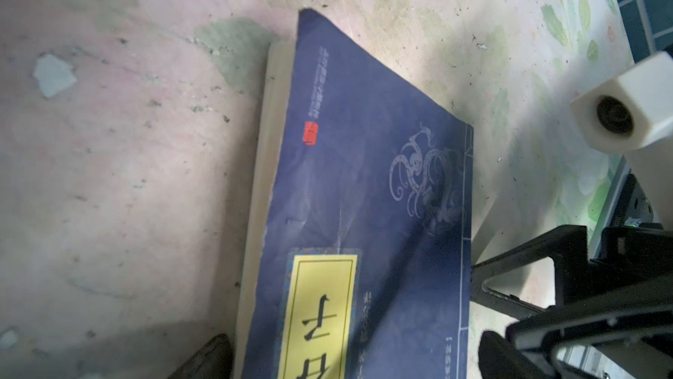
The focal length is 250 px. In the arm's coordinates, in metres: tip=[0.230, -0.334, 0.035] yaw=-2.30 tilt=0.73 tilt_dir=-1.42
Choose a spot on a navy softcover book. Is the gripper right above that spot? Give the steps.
Navy softcover book: pixel (362, 315)
Going straight down, the gripper lands at: (338, 334)
Gap right in the image: about 0.012 m
Gap up in the image: about 0.005 m
Image right, in the arm's axes = (cos(yaw), sin(yaw)) = (cos(-2.30), sin(-2.30)) = (-0.666, -0.746)
Image up, in the arm's axes = (-sin(yaw), cos(yaw)) = (0.746, -0.666)
Move = gap right * image right + gap up * image up = 0.012 * (-0.666, -0.746) + 0.005 * (0.746, -0.666) = (-0.004, -0.012) m
New position = tip + move = (0.230, -0.334) + (-0.004, -0.012) = (0.226, -0.346) m
Length of the move = sqrt((-0.004)^2 + (-0.012)^2) = 0.013 m
Lined up (within 0.02 m)? 0.013 < 0.02, so yes
